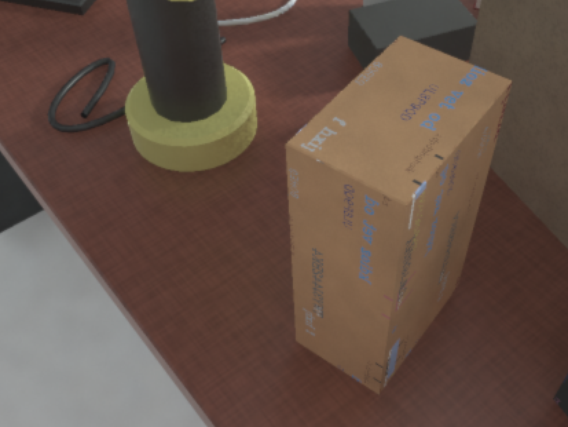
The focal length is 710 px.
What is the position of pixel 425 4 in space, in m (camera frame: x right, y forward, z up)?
(0.124, 0.622, 0.182)

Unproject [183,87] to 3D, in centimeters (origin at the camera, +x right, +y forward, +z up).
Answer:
(-7.2, 51.5, 9.1)

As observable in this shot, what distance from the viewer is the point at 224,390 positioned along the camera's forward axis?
1.426ft

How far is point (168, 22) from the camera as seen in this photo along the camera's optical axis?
1.552 feet

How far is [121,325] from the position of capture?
4.820ft

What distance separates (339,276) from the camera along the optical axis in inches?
14.40

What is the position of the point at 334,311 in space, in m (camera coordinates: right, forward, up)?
(0.029, 0.394, -0.055)

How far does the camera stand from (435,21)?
1.989 feet

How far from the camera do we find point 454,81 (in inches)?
13.45

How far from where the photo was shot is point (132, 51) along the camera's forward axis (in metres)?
0.66

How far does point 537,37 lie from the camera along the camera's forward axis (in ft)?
1.46

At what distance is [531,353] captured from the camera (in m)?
0.44
